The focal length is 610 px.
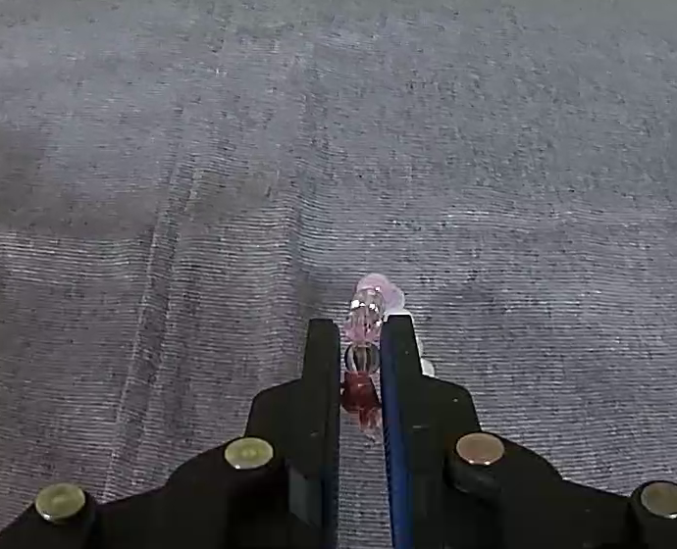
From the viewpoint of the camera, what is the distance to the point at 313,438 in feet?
0.296

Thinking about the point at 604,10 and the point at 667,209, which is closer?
the point at 667,209

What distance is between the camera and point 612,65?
23.2 centimetres

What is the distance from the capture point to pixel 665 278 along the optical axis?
17.7 centimetres

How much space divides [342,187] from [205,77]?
0.254ft

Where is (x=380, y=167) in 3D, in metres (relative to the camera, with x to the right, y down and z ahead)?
(0.014, -0.036, 0.201)

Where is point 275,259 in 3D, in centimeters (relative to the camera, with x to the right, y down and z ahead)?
(-1.9, -0.4, 18.4)

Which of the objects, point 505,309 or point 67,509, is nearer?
point 67,509

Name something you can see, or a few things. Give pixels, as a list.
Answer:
- pale pink bead bracelet (369,305)

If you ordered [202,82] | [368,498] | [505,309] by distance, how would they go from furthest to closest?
[202,82] > [505,309] > [368,498]

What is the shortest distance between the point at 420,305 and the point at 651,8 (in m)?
0.213

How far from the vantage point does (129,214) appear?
0.193 meters

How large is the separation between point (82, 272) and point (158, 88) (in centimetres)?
8.3

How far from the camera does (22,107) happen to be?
21.8 cm

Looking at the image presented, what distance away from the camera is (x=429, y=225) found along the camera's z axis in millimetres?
189

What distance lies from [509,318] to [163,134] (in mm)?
136

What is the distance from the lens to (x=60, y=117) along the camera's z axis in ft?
0.705

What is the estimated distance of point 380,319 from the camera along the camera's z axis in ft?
0.438
